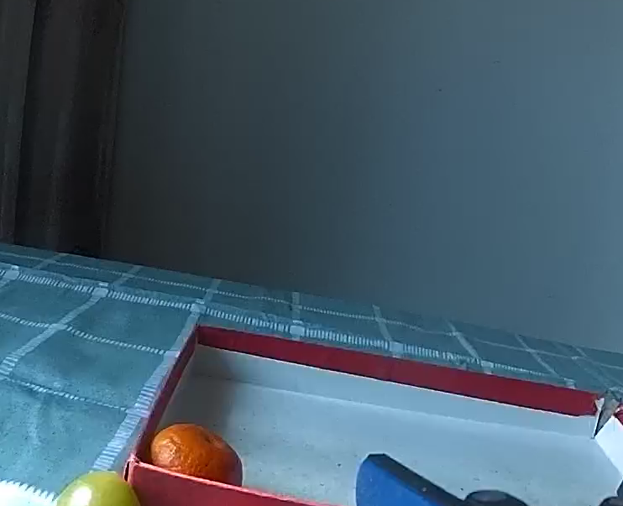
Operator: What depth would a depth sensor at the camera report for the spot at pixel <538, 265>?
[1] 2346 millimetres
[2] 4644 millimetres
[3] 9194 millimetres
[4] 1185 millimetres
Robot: 4
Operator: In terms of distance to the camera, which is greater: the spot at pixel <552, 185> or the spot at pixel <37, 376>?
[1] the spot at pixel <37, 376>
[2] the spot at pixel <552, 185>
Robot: 2
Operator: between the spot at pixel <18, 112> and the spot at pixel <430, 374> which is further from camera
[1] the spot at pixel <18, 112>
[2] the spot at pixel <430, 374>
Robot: 1
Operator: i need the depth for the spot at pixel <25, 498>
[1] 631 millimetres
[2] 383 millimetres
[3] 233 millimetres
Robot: 3
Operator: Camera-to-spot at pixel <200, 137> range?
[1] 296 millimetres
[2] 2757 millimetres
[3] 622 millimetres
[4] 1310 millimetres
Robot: 4
